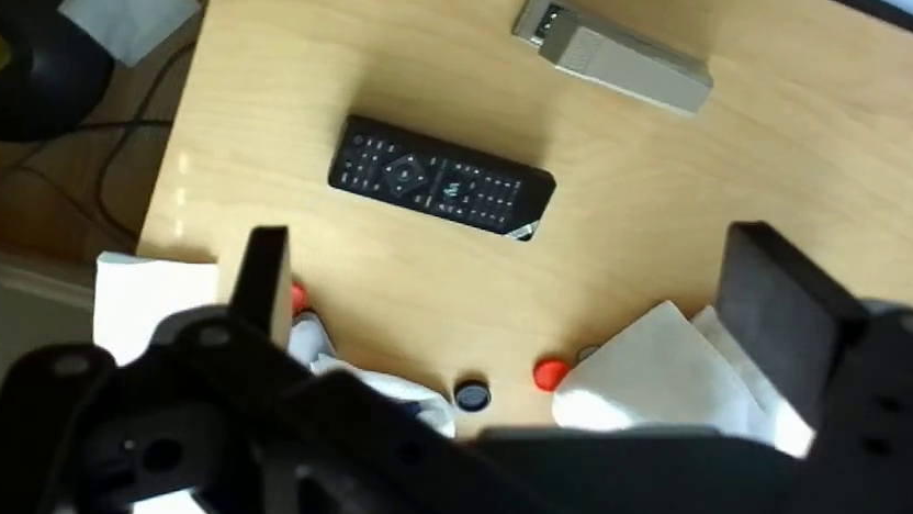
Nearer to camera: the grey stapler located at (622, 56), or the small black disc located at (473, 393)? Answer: The grey stapler
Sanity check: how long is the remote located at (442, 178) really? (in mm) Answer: 156 mm
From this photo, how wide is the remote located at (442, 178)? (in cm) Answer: 5.5 cm
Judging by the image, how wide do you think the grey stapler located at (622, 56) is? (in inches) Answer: 1.5 in
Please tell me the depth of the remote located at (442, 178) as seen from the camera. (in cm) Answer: 57.0 cm
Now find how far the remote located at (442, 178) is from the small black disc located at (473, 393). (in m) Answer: 0.218 m
